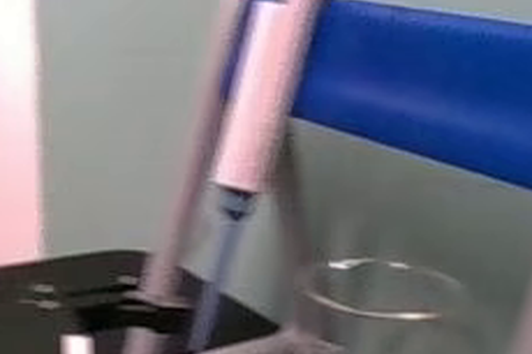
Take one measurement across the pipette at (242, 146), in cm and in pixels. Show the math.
Physical size ≈ 3.2 cm
Edges: (219, 140), (275, 155)
Size in the image = sqrt((275 - 219)^2 + (155 - 140)^2) = 58 px
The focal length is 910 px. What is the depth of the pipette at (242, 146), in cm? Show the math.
Distance = focal length * physical size / size in the image = 910 * 3.2 / 58 = 50.2 cm
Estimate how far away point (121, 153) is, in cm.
91.8
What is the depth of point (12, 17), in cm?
100.2
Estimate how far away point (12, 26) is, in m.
1.006
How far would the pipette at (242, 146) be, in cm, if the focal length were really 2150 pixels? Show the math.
Distance = focal length * physical size / size in the image = 2150 * 3.2 / 58 = 118.6 cm
